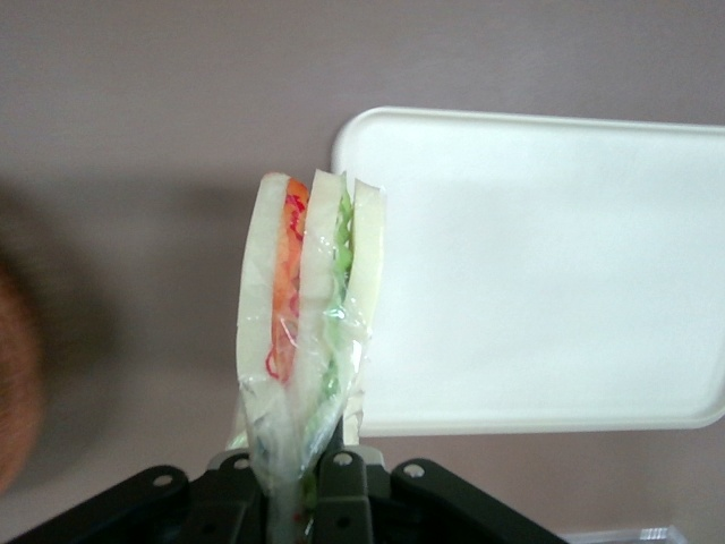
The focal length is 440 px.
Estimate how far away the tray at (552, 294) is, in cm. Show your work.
Actual size: about 27.6 cm
Edges: (528, 117), (528, 431)
Size in pixels = 431 - 117 = 314 px
Distance from the camera = focal length * actual size / size in pixels = 440 * 27.6 / 314 = 38.7 cm
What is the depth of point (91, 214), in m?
0.32
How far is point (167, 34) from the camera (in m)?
0.29
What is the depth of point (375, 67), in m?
0.31
